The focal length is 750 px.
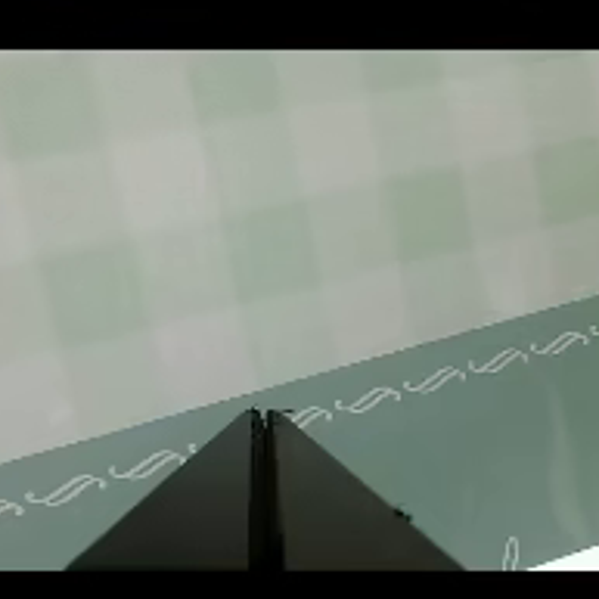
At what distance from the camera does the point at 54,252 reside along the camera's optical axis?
305mm

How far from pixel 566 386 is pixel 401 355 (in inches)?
3.66

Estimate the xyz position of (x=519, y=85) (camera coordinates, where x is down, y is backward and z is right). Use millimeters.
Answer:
(-103, -364, 105)

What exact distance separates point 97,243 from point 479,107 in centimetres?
18.9

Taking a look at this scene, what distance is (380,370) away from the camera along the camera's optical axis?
35.1 centimetres

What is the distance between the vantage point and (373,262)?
34.7 cm

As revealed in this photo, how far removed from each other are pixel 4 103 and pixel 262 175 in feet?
0.358

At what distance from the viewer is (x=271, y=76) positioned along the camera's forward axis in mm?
328

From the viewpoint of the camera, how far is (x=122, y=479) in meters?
0.318

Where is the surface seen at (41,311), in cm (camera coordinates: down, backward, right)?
(0.5, -30.4, -10.6)

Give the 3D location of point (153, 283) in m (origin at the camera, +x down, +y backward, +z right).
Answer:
(-0.007, -0.317, -0.062)

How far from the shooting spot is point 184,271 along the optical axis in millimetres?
321

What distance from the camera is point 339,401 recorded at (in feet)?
1.135

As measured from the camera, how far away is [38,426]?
306 mm

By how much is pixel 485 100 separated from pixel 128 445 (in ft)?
0.752

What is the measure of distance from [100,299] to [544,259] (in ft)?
0.706

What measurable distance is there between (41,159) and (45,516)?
0.149 metres

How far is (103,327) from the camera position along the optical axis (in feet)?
1.024
